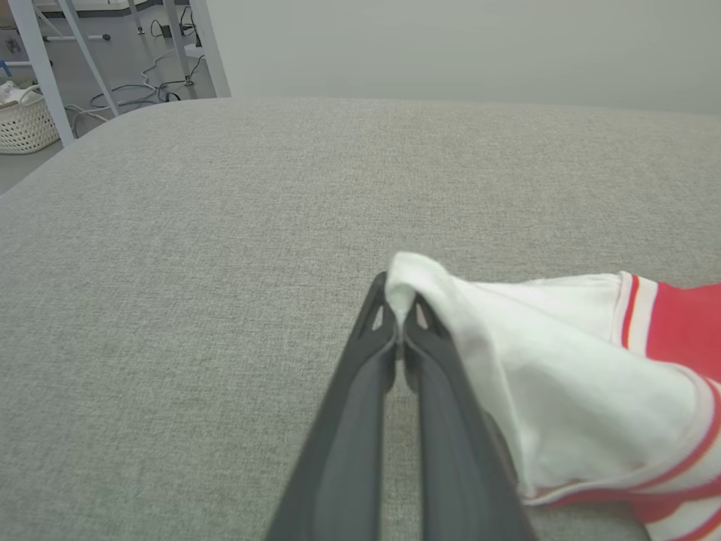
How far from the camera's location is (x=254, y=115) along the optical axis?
1.209 ft

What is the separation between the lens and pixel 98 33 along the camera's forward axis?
6.889ft

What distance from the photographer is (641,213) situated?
0.228 metres

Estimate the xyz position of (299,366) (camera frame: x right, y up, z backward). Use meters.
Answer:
(-0.028, -0.044, -0.173)

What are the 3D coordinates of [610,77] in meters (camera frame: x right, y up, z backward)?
(0.397, 0.309, -0.538)

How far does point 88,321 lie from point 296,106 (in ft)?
0.941

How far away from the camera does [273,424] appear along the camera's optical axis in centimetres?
15.8

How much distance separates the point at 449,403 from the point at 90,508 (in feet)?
0.513

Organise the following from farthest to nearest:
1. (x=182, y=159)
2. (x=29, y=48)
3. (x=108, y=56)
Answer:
(x=108, y=56) > (x=29, y=48) > (x=182, y=159)

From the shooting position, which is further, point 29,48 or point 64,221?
point 29,48

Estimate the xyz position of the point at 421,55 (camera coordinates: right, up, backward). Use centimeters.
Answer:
(9.9, 34.9, -57.5)

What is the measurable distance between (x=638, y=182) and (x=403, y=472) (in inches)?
10.31

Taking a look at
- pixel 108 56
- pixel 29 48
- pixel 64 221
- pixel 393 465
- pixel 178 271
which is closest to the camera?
pixel 393 465

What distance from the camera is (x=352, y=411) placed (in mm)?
66

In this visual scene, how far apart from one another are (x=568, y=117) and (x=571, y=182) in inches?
5.40

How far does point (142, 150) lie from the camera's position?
32.6cm

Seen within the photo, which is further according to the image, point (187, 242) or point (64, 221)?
point (64, 221)

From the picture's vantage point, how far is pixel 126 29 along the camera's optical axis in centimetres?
216.5

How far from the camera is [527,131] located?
0.319 metres

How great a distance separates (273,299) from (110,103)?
1351 mm

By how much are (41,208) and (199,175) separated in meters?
0.116

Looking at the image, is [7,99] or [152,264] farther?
[7,99]

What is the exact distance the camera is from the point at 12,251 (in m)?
0.240
